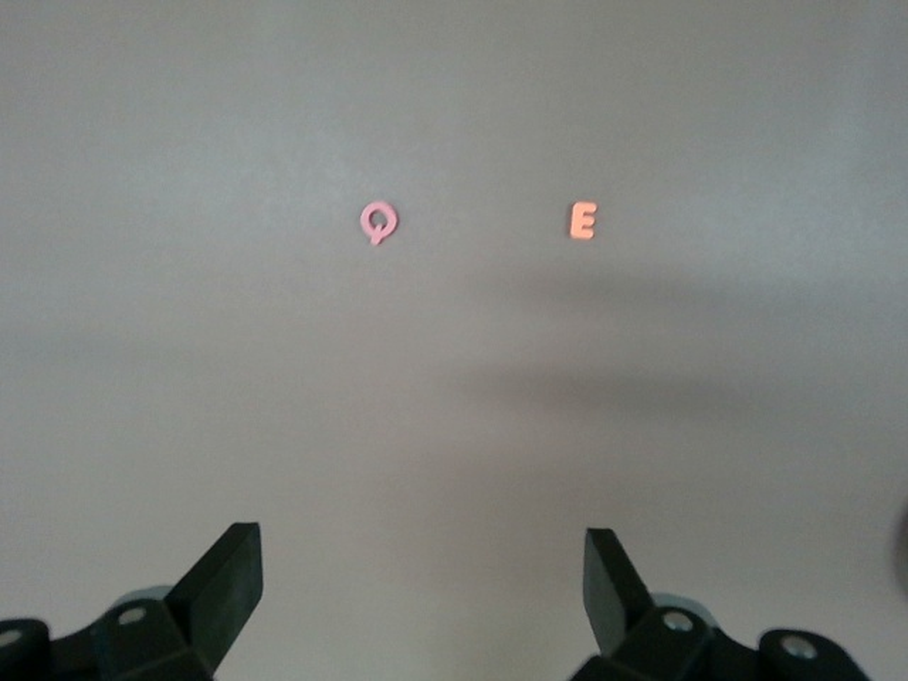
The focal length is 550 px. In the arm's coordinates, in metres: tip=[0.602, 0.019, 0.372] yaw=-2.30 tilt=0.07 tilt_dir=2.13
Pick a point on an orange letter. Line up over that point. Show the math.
Orange letter: at (582, 213)
Going straight down, the gripper lands at: (455, 348)
Offset right in the picture ≈ 0.120 m
Offset up in the picture ≈ 0.127 m
Picture right, in the arm's axes = (cos(yaw), sin(yaw)) = (cos(-2.30), sin(-2.30)) = (-0.666, -0.746)
Picture up, in the arm's axes = (-sin(yaw), cos(yaw)) = (0.746, -0.666)
Move = offset right × picture right + offset up × picture up = 0.120 × (-0.666, -0.746) + 0.127 × (0.746, -0.666) = (0.015, -0.174) m
New position = tip + move = (0.602, 0.019) + (0.015, -0.174) = (0.617, -0.155) m
Length of the move = √(0.015² + (-0.174)²) = 0.175 m
Lined up before moving (within 0.02 m)? 0.175 ≥ 0.02, so no
